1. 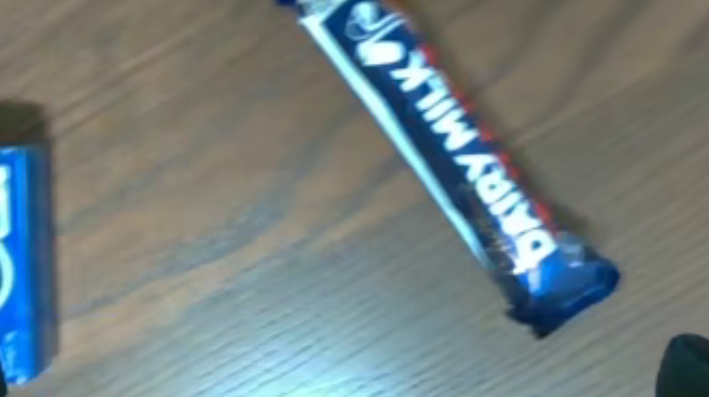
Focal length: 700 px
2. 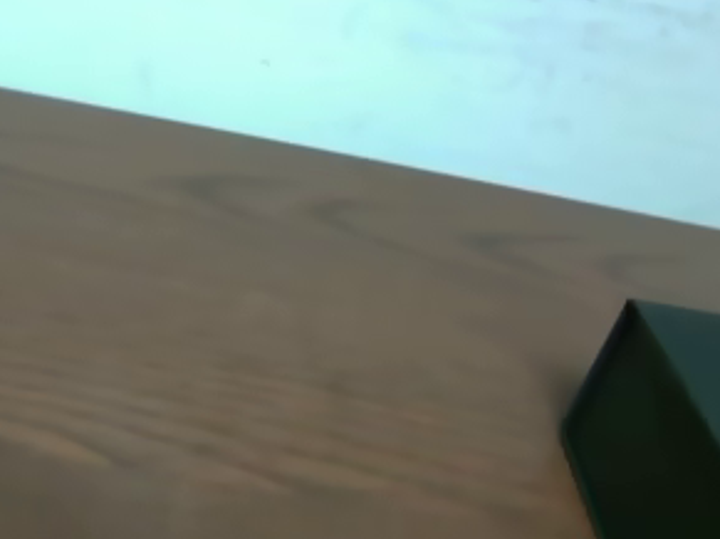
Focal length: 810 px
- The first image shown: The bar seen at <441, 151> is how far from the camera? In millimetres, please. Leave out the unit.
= 213
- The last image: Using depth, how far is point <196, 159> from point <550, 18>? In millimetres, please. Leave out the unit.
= 276
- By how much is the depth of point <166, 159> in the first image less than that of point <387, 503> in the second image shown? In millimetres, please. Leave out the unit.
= 91
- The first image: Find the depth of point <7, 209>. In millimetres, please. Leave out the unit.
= 220
